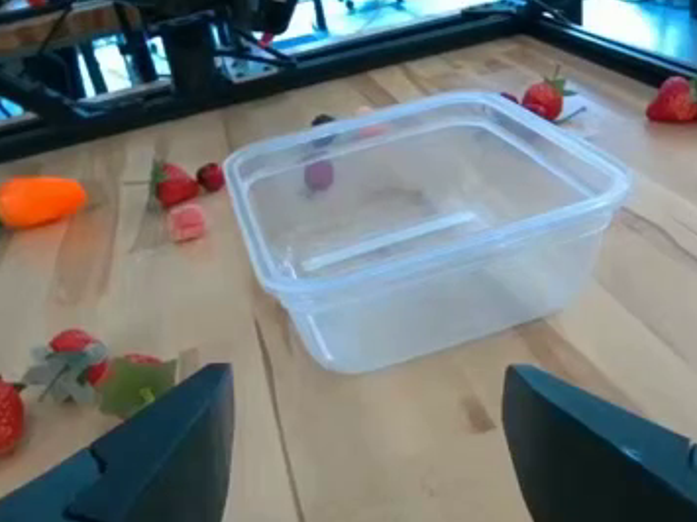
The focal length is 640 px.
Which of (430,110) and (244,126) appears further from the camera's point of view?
(244,126)

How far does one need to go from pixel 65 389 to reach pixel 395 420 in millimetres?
163

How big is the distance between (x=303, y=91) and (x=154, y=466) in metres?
0.678

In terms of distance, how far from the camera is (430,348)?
305mm

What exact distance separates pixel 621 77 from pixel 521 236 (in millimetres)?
398

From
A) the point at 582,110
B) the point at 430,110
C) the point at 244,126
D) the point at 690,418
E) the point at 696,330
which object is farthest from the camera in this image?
the point at 244,126

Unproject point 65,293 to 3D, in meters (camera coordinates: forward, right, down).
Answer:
(0.415, -0.187, 0.021)

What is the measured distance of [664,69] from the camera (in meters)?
0.554

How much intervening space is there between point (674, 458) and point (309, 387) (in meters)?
0.239

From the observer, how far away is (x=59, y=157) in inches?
25.75

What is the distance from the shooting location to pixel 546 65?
648 mm

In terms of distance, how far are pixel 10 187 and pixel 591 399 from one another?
513 millimetres

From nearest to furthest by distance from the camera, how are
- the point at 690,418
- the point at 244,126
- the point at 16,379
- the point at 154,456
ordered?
the point at 154,456 < the point at 690,418 < the point at 16,379 < the point at 244,126

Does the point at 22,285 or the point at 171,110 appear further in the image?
the point at 171,110

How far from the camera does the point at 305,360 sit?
1.044ft

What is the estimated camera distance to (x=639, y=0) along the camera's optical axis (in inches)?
161.27

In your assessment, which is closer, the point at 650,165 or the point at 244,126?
the point at 650,165

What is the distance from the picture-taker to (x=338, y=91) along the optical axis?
0.691 meters

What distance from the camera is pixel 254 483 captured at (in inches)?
10.16

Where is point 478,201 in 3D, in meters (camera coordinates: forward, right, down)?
(0.416, 0.083, -0.038)

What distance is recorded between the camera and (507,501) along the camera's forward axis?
9.19 inches

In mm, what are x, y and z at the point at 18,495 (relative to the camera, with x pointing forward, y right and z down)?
(61, -33, 23)

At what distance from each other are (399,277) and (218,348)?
0.128m
